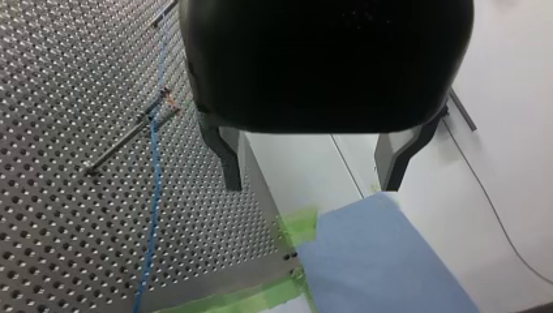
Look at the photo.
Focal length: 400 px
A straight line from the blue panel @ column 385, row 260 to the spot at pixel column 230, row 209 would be 53.4 cm long.
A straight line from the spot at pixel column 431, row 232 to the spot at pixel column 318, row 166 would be 42.7 cm long.
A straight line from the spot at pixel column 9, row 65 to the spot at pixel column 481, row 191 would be 123.1 cm long.
